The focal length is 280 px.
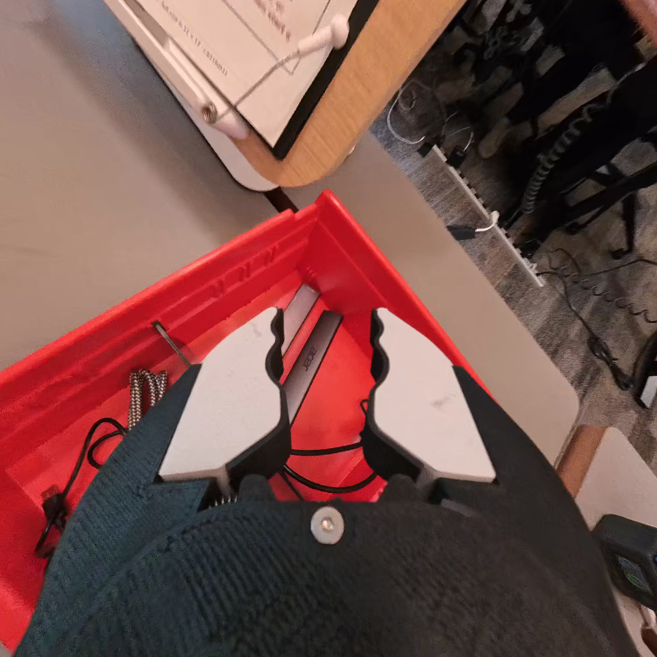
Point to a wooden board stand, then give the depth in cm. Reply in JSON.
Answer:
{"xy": [340, 112], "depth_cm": 16.5}

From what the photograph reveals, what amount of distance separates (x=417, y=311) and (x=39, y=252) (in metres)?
0.298

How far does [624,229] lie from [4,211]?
100.07 inches

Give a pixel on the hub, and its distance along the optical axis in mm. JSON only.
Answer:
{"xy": [311, 353], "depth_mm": 250}

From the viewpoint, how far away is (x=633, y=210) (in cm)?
163.4

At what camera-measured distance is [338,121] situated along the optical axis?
16.7cm

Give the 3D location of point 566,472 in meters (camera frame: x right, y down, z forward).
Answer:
(0.297, 0.180, 0.353)

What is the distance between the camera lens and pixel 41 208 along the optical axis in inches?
9.02

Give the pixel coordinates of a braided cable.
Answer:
(136, 397)

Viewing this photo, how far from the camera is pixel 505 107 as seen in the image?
5.252ft

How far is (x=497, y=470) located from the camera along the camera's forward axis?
0.063m

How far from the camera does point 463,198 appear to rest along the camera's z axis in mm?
1414

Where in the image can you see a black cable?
(317, 486)

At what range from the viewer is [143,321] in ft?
0.540

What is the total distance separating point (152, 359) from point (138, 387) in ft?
0.075

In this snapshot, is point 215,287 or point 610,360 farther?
point 610,360

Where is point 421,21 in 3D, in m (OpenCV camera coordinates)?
(0.043, -0.144, 0.133)

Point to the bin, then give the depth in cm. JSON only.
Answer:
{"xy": [245, 269], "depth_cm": 20.2}

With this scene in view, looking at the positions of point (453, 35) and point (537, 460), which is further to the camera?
point (453, 35)

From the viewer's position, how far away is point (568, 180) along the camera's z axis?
4.510ft

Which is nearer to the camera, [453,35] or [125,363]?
[125,363]

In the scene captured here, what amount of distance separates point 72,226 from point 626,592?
65.9 centimetres
